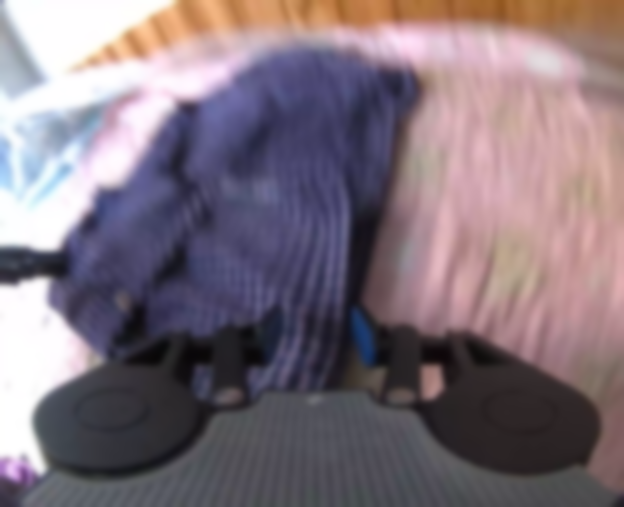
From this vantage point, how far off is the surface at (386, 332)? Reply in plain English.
Roughly 10.3cm.
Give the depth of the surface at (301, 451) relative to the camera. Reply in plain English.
4.4cm from the camera.
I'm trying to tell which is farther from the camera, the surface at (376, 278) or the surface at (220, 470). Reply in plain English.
The surface at (376, 278) is deeper.
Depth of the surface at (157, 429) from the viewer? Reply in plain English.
4.5cm.
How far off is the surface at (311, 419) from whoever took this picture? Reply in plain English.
Somewhere near 5.3cm.
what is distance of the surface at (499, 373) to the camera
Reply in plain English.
I'd estimate 6.1cm.
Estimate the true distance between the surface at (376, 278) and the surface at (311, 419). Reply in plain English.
I get 17.4cm.
